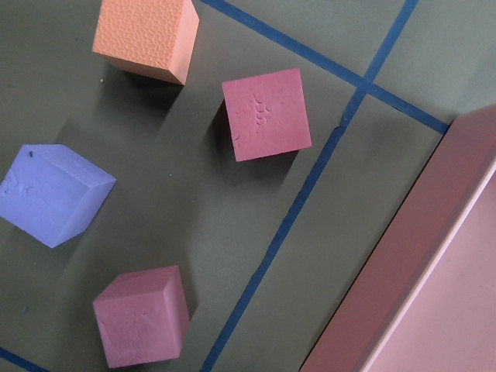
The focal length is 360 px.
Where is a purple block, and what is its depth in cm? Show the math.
Location: (54, 191)
Edges: (11, 167), (91, 218)
Apparent span = sqrt((91 - 11)^2 + (218 - 167)^2) = 95 px
True span: about 7.7 cm
Distance from the camera = focal length * true span / apparent span = 360 * 7.7 / 95 = 29.2 cm
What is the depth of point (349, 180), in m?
0.341
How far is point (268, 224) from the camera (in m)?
0.346
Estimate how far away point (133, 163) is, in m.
0.340
